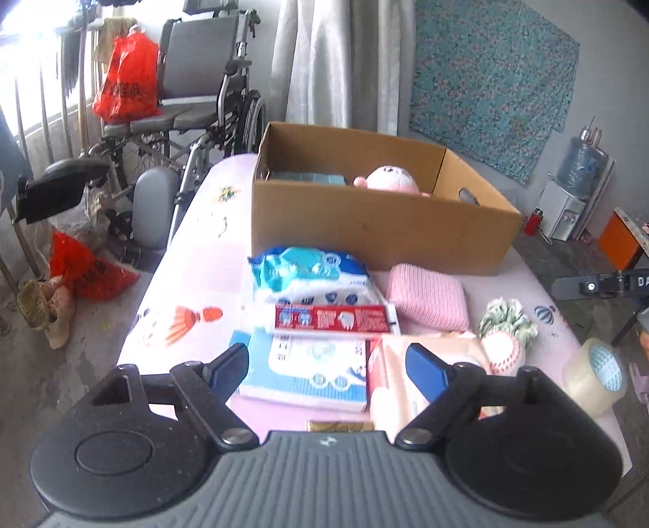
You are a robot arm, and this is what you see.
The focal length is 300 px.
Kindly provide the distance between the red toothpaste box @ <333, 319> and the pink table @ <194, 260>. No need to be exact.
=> Estimated: 21 centimeters.
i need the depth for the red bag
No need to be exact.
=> 69 centimeters, roughly.
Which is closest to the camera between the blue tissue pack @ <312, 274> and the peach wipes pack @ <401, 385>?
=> The peach wipes pack is closer.
